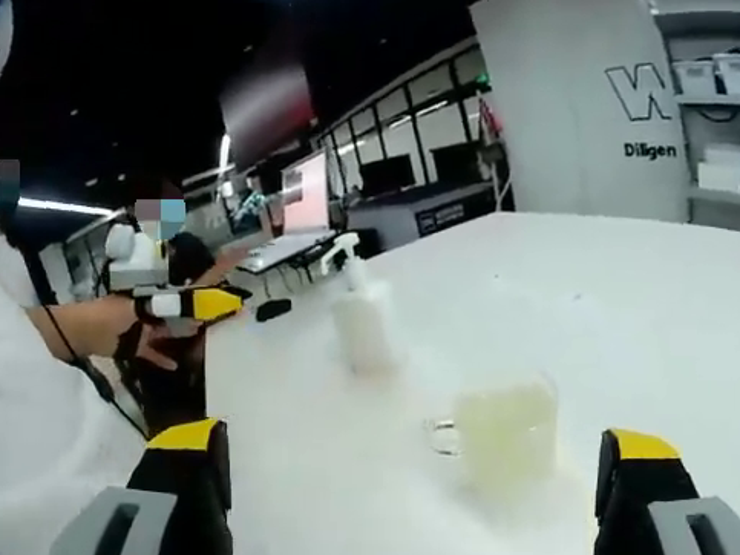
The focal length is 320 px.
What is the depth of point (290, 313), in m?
0.781
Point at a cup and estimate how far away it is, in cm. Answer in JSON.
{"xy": [500, 434], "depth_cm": 21.3}
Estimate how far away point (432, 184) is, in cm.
310.7
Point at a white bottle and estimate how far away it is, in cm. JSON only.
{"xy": [363, 315], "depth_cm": 42.8}
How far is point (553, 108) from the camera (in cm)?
222.7
